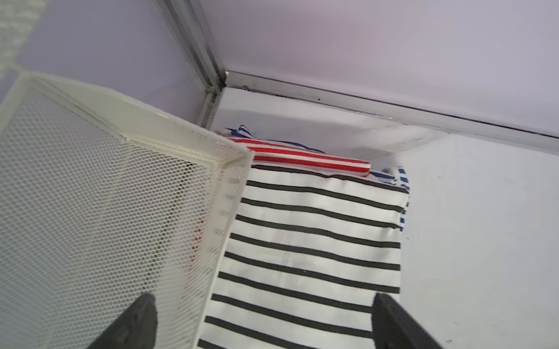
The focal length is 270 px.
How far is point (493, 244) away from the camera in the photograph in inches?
12.60

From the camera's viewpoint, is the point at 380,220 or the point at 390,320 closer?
the point at 390,320

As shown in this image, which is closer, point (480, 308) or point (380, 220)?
point (380, 220)

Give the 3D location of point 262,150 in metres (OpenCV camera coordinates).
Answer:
(-0.021, -0.026, 0.306)

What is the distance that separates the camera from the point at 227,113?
0.38 m

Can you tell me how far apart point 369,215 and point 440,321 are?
0.470ft

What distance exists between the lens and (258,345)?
0.792ft

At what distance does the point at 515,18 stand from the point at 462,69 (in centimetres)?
6.7

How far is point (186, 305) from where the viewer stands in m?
0.17

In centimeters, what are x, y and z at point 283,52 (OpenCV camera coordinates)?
(0.5, -15.3, 34.7)

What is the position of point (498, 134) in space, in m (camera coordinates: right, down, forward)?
(0.281, -0.050, 0.356)

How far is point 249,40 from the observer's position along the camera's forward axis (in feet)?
1.12

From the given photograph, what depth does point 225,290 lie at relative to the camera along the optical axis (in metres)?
0.26

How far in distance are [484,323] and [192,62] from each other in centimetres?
45.0

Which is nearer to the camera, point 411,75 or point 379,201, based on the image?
point 379,201

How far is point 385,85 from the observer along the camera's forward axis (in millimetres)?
353

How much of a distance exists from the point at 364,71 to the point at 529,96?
17.7cm

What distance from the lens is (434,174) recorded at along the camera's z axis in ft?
1.13

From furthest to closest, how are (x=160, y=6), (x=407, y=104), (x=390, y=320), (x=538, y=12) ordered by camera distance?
(x=407, y=104) → (x=160, y=6) → (x=538, y=12) → (x=390, y=320)

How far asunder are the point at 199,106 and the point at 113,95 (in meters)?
0.27

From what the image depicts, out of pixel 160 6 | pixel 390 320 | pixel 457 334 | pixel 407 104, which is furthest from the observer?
pixel 407 104

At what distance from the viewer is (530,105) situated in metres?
0.32

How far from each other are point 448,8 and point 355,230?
205 mm
